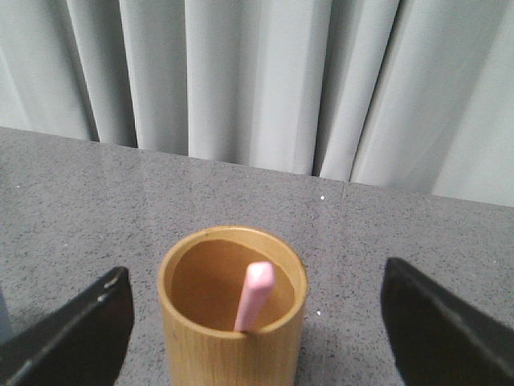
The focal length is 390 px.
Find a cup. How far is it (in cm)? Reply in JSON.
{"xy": [202, 271], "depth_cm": 25.5}
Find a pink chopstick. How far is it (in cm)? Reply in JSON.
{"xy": [259, 279], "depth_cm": 10.9}
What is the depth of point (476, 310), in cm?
8.4
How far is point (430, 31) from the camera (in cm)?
43.5
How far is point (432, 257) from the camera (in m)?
0.427
